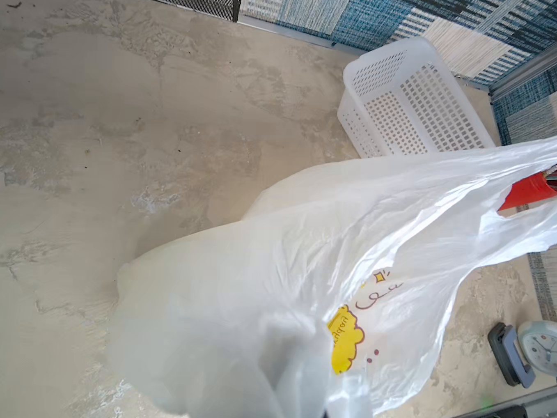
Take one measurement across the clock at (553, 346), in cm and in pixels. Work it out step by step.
Actual size ≈ 11.5 cm
Endpoints: (553, 322), (553, 375)
Size in the image = 375 − 322 = 53 px
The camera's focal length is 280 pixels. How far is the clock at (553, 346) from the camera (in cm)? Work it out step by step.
Distance = focal length × actual size ÷ size in the image = 280 × 11.5 ÷ 53 = 60.8 cm
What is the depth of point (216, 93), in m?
0.49
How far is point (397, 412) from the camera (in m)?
0.47
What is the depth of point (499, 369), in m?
0.58
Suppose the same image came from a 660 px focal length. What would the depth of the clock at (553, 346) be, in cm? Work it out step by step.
Distance = focal length × actual size ÷ size in the image = 660 × 11.5 ÷ 53 = 143.2 cm
